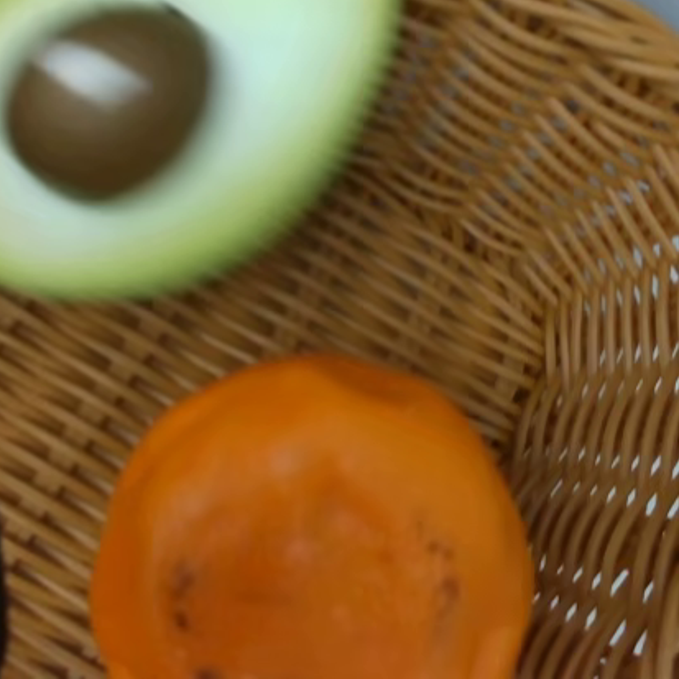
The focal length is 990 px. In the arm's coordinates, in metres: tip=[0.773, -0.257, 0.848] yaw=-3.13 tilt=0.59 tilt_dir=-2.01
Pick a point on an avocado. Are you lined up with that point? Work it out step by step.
Avocado: pixel (153, 91)
Where the gripper would land: (329, 519)
Offset right in the image ≈ -0.027 m
Offset up in the image ≈ 0.069 m
Image right, in the arm's axes = (cos(yaw), sin(yaw)) = (cos(-3.13), sin(-3.13)) = (-1.000, -0.012)
Image up, in the arm's axes = (-sin(yaw), cos(yaw)) = (0.012, -1.000)
Move = offset right · image right + offset up · image up = -0.027 · (-1.000, -0.012) + 0.069 · (0.012, -1.000) = (0.028, -0.069) m
New position = tip + move = (0.773, -0.257) + (0.028, -0.069) = (0.801, -0.326) m
Distance to move = √(0.028² + (-0.069)²) = 0.074 m
Lined up (within 0.02 m)? 0.074 ≥ 0.02, so no
